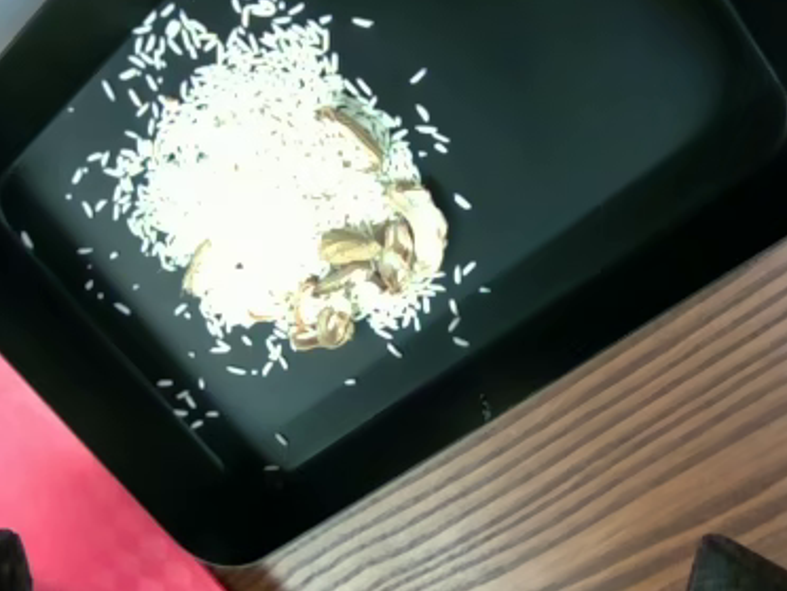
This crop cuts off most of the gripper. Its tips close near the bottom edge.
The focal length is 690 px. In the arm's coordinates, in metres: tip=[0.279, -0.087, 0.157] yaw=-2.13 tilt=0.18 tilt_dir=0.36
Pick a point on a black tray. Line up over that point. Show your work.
Black tray: at (656, 92)
Where the gripper would land: (424, 272)
Error right in the picture ≈ 0.072 m
Error up in the picture ≈ 0.063 m
Picture right, in the arm's axes = (cos(yaw), sin(yaw)) = (cos(-2.13), sin(-2.13)) = (-0.531, -0.848)
Picture up, in the arm's axes = (-sin(yaw), cos(yaw)) = (0.848, -0.531)
Move = error right × picture right + error up × picture up = 0.072 × (-0.531, -0.848) + 0.063 × (0.848, -0.531) = (0.015, -0.095) m
Goal = tip + move = (0.279, -0.087) + (0.015, -0.095) = (0.294, -0.182) m
Distance to move = √(0.015² + (-0.095)²) = 0.096 m
Already lined up (within 0.02 m)? 0.096 ≥ 0.02, so no
